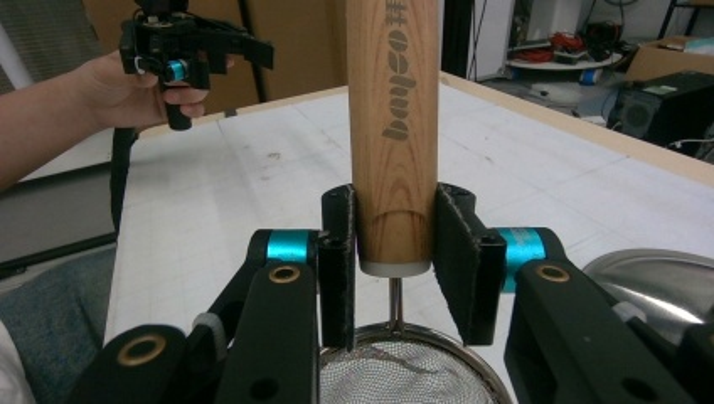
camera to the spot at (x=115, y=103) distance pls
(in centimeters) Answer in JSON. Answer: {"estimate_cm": 37.6}
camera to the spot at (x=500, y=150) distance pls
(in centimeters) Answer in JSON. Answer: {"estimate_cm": 42.2}
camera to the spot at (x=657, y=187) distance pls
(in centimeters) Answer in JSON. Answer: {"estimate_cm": 33.4}
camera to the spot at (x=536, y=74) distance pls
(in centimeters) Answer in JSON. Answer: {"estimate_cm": 293.0}
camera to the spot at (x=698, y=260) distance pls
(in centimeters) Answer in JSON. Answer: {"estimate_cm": 25.0}
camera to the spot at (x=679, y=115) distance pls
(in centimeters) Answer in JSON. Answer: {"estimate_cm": 139.5}
